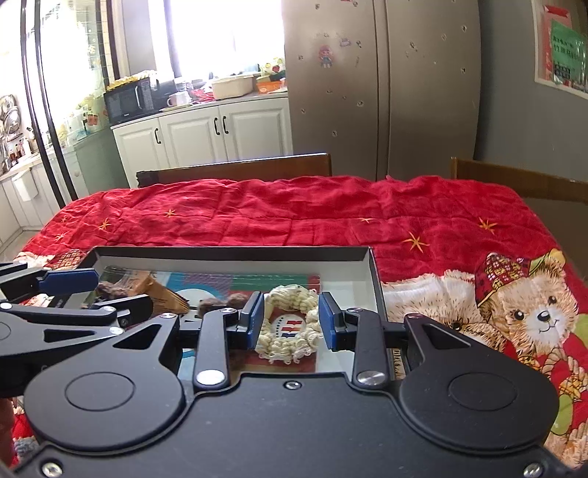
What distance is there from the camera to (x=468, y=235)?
28.2 centimetres

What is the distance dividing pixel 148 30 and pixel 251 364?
2.387 m

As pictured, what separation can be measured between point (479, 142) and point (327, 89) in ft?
2.726

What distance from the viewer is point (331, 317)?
103mm

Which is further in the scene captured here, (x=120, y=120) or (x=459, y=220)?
(x=120, y=120)

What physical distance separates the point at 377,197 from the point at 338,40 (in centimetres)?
92.0

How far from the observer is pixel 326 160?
49.3 cm

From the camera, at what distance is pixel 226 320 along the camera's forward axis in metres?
0.089

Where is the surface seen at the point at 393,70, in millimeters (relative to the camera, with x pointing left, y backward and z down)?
(-430, -965, -682)

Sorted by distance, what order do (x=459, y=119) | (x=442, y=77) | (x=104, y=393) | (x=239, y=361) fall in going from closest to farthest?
(x=104, y=393) < (x=239, y=361) < (x=442, y=77) < (x=459, y=119)

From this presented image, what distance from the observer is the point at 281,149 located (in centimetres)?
160.1

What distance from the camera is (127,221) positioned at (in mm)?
384

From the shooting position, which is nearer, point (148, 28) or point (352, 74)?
point (352, 74)

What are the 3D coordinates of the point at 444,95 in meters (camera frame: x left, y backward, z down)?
(-0.684, -0.982, -0.608)

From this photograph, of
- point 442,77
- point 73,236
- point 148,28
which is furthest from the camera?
point 148,28

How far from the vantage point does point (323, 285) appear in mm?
245

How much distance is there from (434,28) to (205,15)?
1.623m

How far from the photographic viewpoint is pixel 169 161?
5.662ft

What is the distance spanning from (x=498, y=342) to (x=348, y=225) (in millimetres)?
220

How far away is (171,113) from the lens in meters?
1.526

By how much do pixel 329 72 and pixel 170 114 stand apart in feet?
3.537

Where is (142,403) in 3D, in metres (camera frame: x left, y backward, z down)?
(0.030, -0.041, 0.035)

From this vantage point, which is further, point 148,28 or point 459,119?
point 148,28
